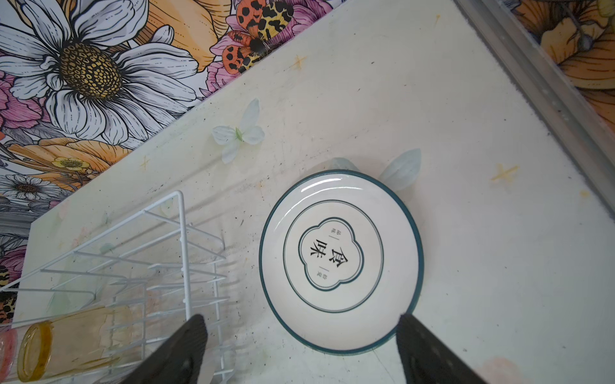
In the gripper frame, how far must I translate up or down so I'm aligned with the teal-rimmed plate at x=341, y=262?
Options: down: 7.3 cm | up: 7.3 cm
down: 7.3 cm
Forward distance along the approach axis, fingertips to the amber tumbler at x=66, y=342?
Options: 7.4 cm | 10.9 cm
10.9 cm
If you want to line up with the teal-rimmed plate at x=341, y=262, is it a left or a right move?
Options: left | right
right
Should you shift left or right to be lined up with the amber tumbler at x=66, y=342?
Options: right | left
left
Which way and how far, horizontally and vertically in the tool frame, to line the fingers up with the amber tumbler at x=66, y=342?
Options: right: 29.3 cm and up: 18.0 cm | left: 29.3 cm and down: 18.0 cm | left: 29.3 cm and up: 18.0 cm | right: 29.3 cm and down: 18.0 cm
left: 29.3 cm and down: 18.0 cm
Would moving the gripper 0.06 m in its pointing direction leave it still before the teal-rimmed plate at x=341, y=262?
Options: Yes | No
Yes
